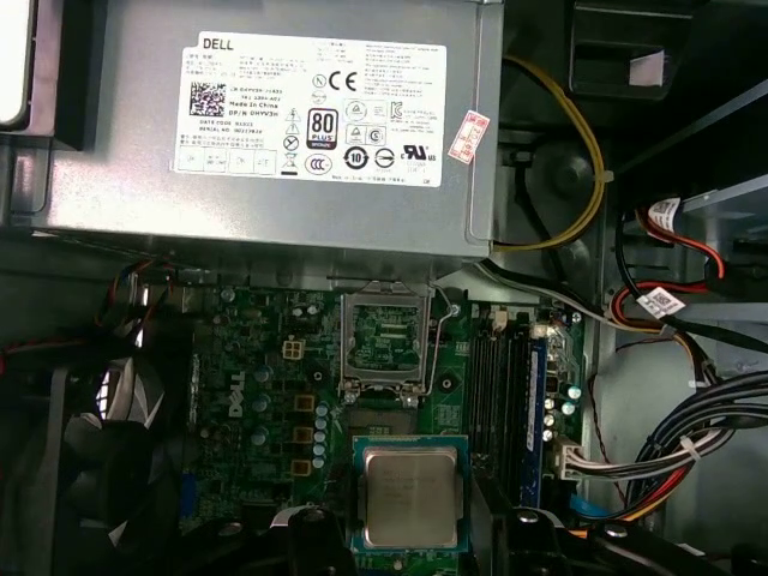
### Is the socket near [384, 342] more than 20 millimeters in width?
Yes.

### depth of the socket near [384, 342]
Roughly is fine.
28 centimeters.

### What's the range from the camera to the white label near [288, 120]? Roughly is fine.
14 centimeters.

